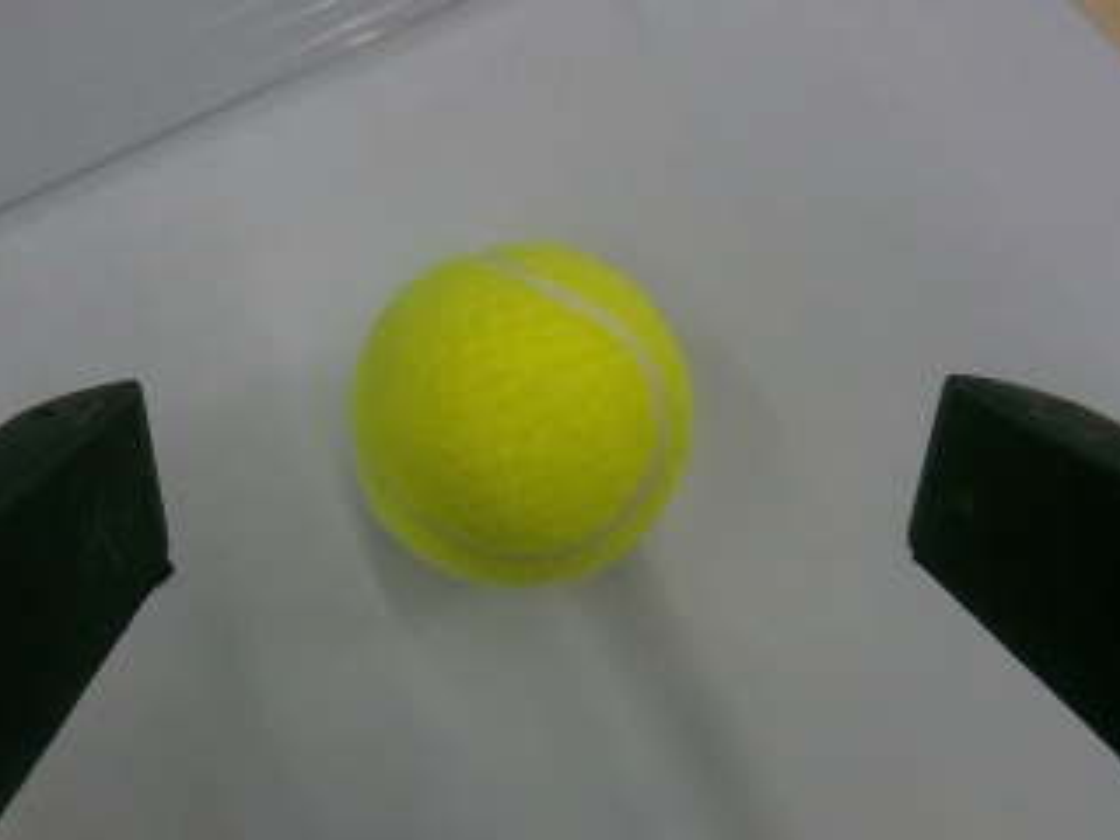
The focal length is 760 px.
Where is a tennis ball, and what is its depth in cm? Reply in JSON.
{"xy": [523, 411], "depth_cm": 12.4}
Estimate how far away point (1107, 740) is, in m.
0.068
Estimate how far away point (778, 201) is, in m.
0.207
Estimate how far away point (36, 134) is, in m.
0.212
